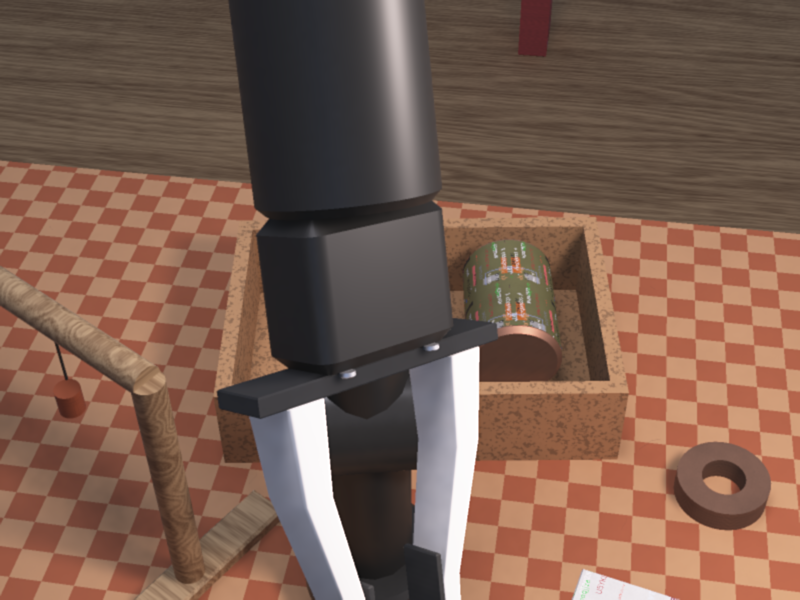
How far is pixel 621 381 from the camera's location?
2.911 ft

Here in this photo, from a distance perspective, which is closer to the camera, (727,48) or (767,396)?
(767,396)

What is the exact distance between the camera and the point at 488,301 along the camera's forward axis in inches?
37.67

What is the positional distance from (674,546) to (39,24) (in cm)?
239.4

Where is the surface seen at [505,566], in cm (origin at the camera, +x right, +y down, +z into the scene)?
(7.5, 18.8, 86.1)

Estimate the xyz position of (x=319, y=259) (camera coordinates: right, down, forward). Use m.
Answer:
(-0.022, -0.011, 0.339)

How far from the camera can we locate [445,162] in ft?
8.040

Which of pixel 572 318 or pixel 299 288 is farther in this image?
pixel 572 318

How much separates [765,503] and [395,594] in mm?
282

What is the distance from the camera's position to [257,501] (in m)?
0.891

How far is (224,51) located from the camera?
2.766m

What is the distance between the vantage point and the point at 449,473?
1.284 feet

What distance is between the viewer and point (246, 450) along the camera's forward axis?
923mm

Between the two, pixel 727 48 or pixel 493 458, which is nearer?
pixel 493 458

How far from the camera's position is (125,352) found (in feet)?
2.360

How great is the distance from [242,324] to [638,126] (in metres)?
1.740

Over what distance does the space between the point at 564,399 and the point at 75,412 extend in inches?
13.49
